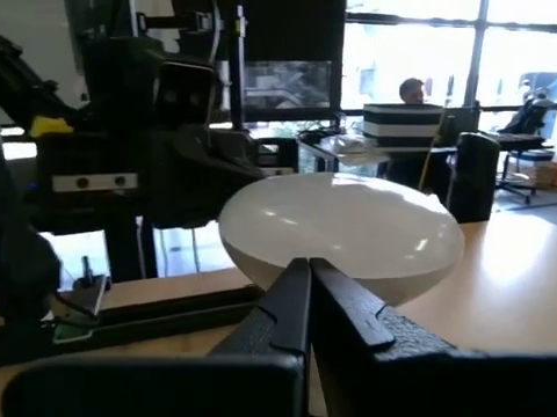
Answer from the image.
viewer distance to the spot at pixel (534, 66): 361 cm
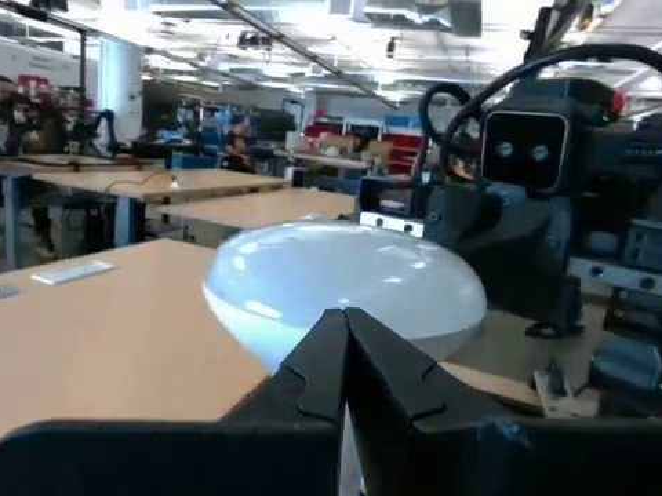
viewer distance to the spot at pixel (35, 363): 65 cm
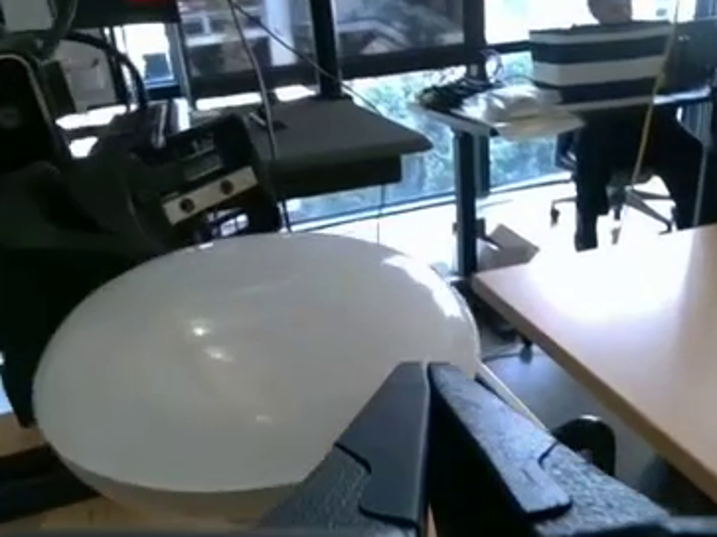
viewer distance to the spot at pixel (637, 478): 56 cm
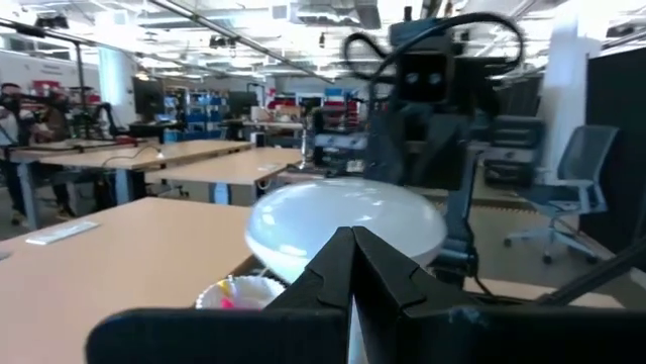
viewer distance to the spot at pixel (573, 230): 309 cm
